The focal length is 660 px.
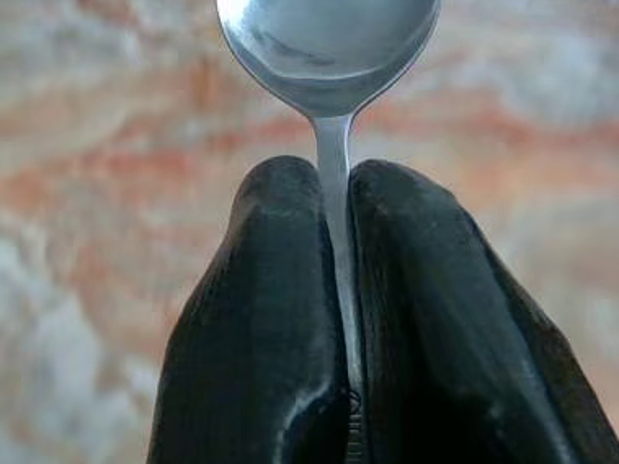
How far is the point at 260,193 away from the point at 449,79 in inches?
16.98

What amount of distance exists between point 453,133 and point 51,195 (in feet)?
0.805

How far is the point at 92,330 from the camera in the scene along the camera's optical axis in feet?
0.773

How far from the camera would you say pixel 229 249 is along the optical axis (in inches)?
2.84

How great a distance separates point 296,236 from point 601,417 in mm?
34

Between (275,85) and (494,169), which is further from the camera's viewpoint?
(494,169)

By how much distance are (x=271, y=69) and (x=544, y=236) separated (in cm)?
24.7

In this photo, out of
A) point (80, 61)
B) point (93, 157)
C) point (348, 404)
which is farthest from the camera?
point (80, 61)

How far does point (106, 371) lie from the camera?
0.221m

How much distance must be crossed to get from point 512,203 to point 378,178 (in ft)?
0.944

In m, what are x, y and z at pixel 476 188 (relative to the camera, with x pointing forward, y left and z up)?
(0.363, -0.088, 0.024)

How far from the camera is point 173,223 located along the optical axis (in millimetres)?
302

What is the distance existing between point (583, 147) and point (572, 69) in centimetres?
13.9

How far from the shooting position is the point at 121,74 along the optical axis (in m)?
0.443

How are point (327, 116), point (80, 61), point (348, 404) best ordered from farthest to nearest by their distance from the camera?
point (80, 61) > point (327, 116) > point (348, 404)

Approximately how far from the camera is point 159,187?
32.7 cm

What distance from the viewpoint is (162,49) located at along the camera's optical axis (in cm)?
49.2

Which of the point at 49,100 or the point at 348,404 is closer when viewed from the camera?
the point at 348,404

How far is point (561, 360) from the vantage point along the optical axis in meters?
0.065

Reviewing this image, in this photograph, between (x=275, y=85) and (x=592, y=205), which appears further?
(x=592, y=205)

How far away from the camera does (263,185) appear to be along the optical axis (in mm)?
85

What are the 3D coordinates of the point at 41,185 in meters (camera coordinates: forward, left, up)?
(0.315, 0.136, 0.023)

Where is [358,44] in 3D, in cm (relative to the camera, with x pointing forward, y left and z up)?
(12.3, -0.9, 3.5)
